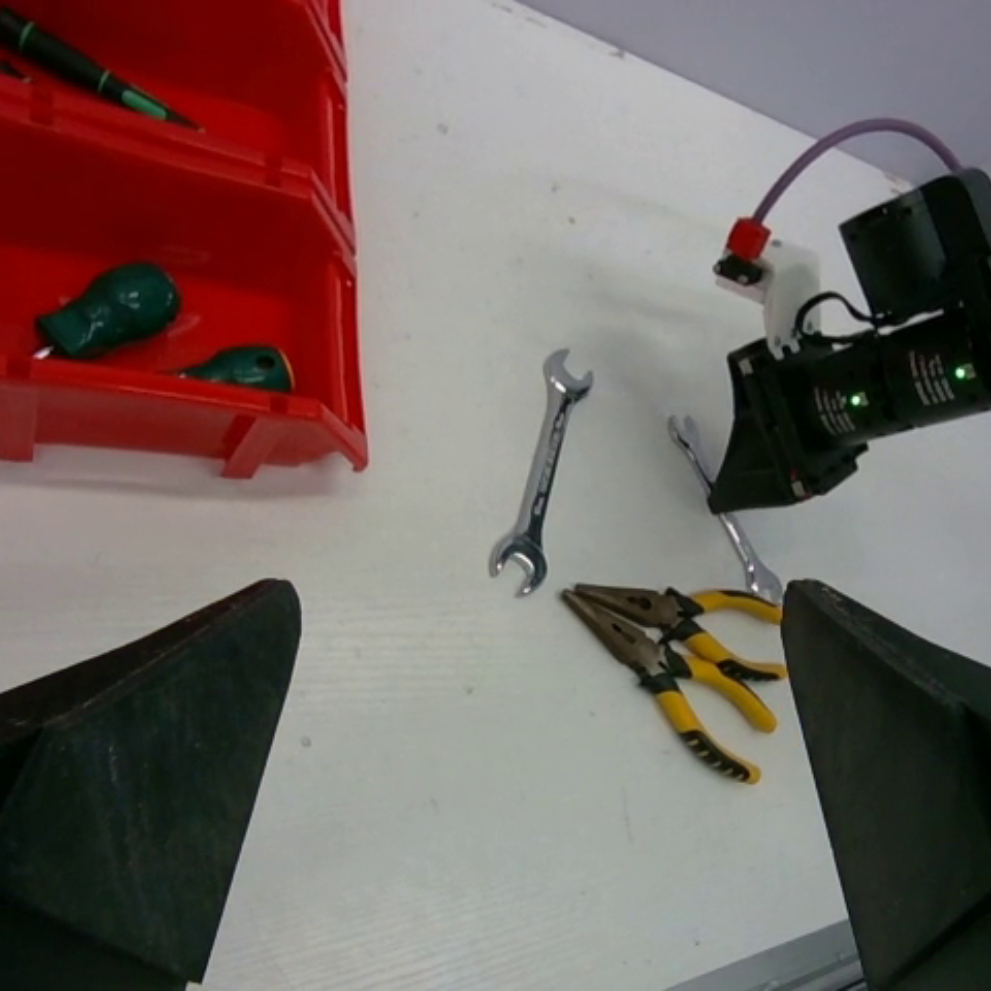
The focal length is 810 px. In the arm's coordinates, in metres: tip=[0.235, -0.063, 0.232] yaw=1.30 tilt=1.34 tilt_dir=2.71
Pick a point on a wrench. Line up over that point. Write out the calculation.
Wrench: pixel (566, 391)
Spot straight below the gripper: (231, 740)
Gap right in the picture ≈ 0.167 m
Gap up in the picture ≈ 0.225 m
Picture right, in the arm's axes = (cos(yaw), sin(yaw)) = (cos(1.30), sin(1.30)) = (0.267, 0.964)
Picture up, in the arm's axes = (-sin(yaw), cos(yaw)) = (-0.964, 0.267)
Move = gap right · picture right + gap up · picture up = 0.167 · (0.267, 0.964) + 0.225 · (-0.964, 0.267) = (-0.172, 0.221) m
New position = tip + move = (0.235, -0.063) + (-0.172, 0.221) = (0.063, 0.158) m
Length of the move = √((-0.172)² + 0.221²) = 0.280 m
Already lined up (within 0.02 m)? 0.280 ≥ 0.02, so no
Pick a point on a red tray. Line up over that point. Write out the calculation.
Red tray: pixel (60, 186)
Spot straight below the gripper: (231, 740)
Gap right in the picture ≈ -0.113 m
Gap up in the picture ≈ 0.209 m
Picture right, in the arm's axes = (cos(yaw), sin(yaw)) = (cos(1.30), sin(1.30)) = (0.267, 0.964)
Picture up, in the arm's axes = (-sin(yaw), cos(yaw)) = (-0.964, 0.267)
Move = gap right · picture right + gap up · picture up = -0.113 · (0.267, 0.964) + 0.209 · (-0.964, 0.267) = (-0.232, -0.053) m
New position = tip + move = (0.235, -0.063) + (-0.232, -0.053) = (0.003, -0.116) m
Length of the move = √((-0.232)² + (-0.053)²) = 0.238 m
Already lined up (within 0.02 m)? 0.238 ≥ 0.02, so no
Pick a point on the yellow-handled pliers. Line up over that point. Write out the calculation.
Yellow-handled pliers: pixel (667, 610)
Spot straight below the gripper: (231, 740)
Gap right in the picture ≈ 0.235 m
Gap up in the picture ≈ 0.091 m
Picture right, in the arm's axes = (cos(yaw), sin(yaw)) = (cos(1.30), sin(1.30)) = (0.267, 0.964)
Picture up, in the arm's axes = (-sin(yaw), cos(yaw)) = (-0.964, 0.267)
Move = gap right · picture right + gap up · picture up = 0.235 · (0.267, 0.964) + 0.091 · (-0.964, 0.267) = (-0.025, 0.251) m
New position = tip + move = (0.235, -0.063) + (-0.025, 0.251) = (0.210, 0.188) m
Length of the move = √((-0.025)² + 0.251²) = 0.252 m
Already lined up (within 0.02 m)? 0.252 ≥ 0.02, so no
